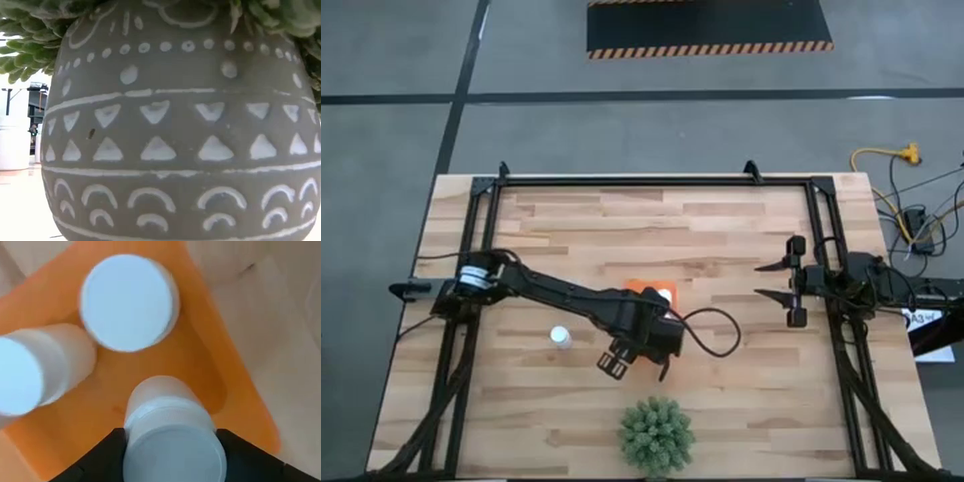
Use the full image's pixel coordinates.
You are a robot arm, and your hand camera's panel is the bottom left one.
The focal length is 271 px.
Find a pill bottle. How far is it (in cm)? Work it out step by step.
Position in the image: (171, 449)
Opposite edges: (127, 446), (222, 446)
Apparent size = 222 - 127 = 95 px
Physical size ≈ 3.2 cm
Distance = focal length × physical size / apparent size = 271 × 3.2 / 95 = 9.1 cm
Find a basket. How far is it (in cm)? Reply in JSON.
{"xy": [228, 384], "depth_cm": 18.1}
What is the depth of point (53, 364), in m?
0.123
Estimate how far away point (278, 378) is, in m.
0.176
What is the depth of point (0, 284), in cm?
17.7
